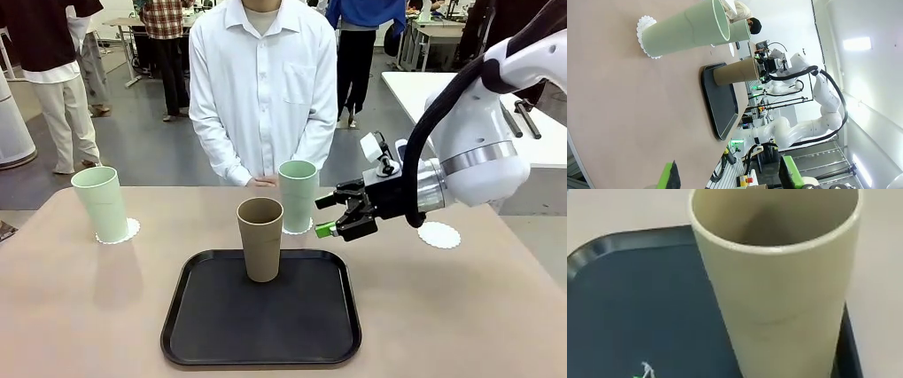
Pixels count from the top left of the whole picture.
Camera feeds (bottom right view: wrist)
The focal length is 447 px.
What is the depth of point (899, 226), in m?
0.435
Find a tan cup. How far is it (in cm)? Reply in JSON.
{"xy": [776, 274], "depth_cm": 19.1}
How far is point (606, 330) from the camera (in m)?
0.353
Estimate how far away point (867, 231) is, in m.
0.432
